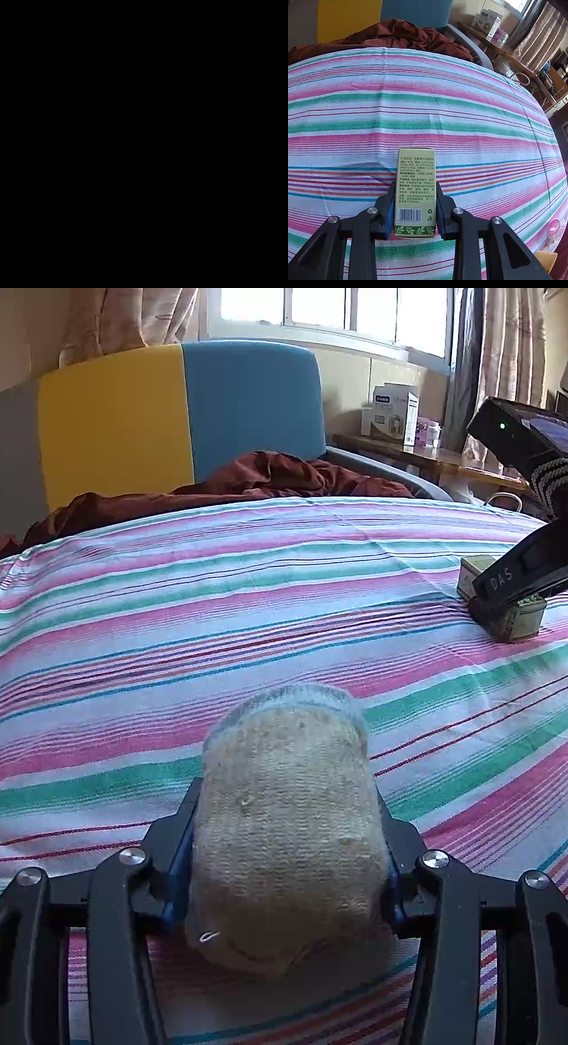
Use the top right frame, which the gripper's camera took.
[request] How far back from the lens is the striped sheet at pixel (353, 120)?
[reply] approximately 13.6 cm
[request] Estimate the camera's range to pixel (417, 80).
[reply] approximately 19.5 cm
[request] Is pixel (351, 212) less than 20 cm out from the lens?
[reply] yep
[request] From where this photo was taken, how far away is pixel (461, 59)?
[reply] approximately 38.1 cm
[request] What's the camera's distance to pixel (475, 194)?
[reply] approximately 13.6 cm
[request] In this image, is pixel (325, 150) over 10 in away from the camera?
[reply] nope
